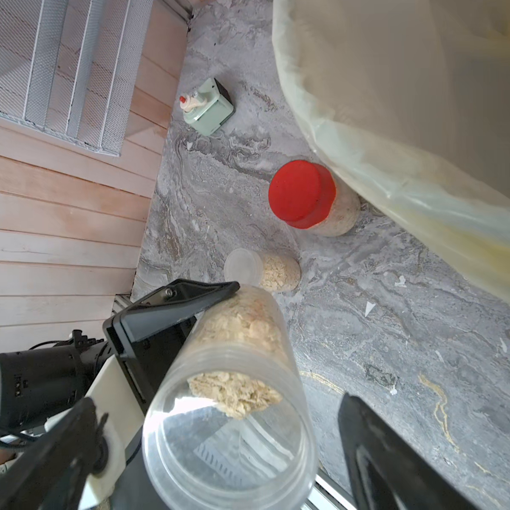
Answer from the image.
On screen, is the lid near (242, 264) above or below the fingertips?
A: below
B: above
B
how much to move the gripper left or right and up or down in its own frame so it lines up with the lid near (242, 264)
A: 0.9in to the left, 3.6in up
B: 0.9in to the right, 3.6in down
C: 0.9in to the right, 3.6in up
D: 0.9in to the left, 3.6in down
B
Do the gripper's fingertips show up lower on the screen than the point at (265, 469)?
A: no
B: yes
A
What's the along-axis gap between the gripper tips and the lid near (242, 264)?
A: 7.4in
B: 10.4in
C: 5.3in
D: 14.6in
B
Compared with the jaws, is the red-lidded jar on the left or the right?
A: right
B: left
A
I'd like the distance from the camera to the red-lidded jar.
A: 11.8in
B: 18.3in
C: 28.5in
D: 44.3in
A
